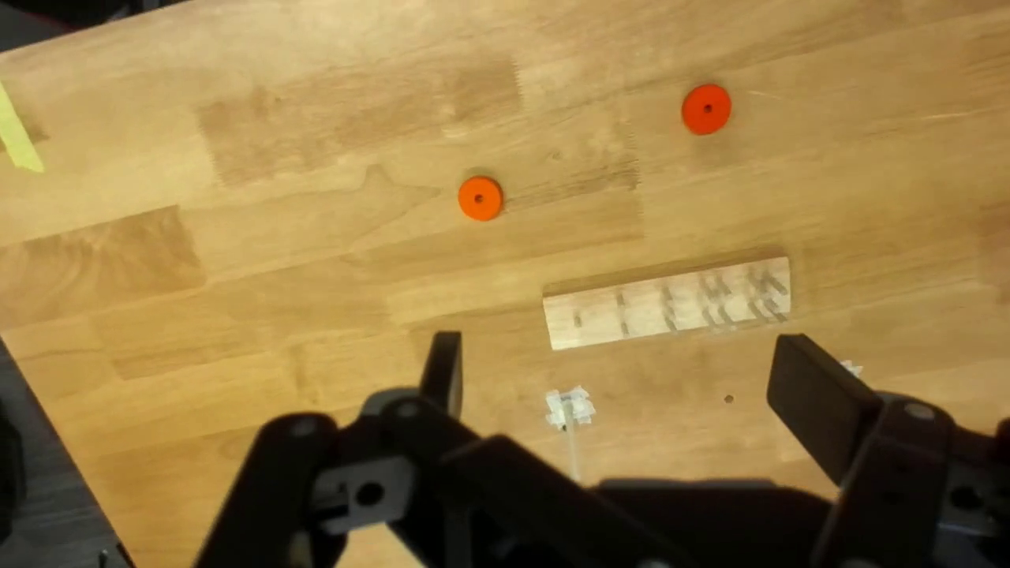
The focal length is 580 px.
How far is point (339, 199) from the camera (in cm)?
50.6
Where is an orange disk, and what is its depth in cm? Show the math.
Position in the image: (706, 107)
Edges: (682, 109), (731, 109)
Span in pixels = 731 - 682 = 49 px
Actual span ≈ 3.8 cm
Depth = focal length × actual span / span in pixels = 580 × 3.8 / 49 = 45.0 cm
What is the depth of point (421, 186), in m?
0.50
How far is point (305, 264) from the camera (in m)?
0.53
